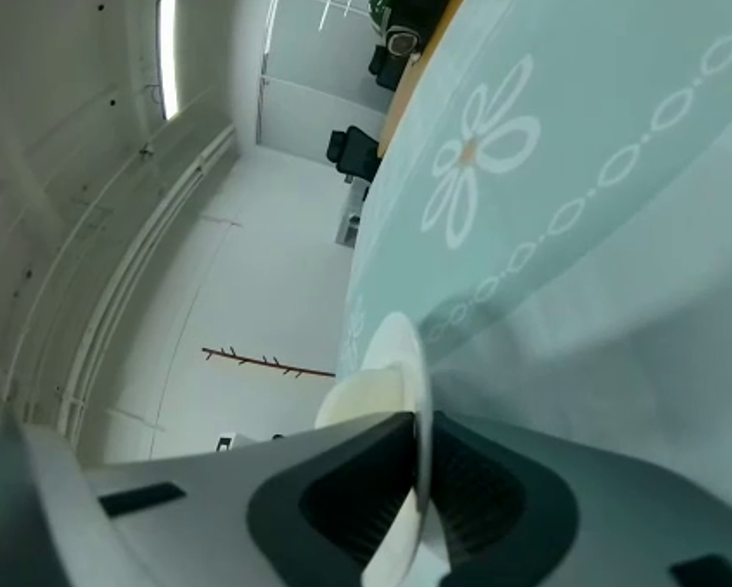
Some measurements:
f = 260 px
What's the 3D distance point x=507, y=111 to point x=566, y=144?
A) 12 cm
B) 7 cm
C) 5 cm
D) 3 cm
B
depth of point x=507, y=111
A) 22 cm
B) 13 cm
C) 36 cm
B
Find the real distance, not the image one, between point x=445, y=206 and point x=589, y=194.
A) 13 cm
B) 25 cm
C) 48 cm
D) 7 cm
A
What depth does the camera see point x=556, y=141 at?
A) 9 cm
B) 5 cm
A
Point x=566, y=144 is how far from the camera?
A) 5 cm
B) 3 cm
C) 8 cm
C
